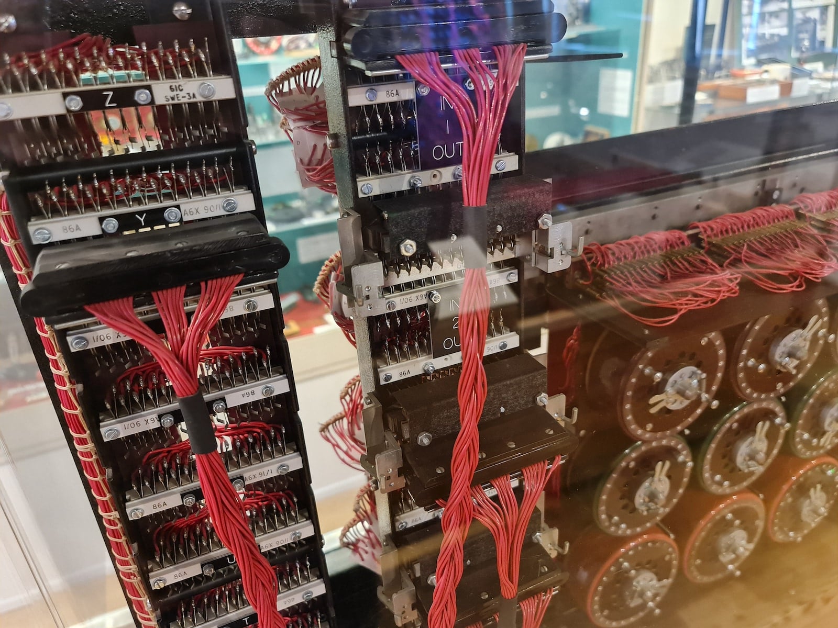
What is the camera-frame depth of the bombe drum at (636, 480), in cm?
67.2
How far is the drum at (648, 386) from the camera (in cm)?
60.4
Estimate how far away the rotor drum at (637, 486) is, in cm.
67.2
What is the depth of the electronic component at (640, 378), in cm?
60.4
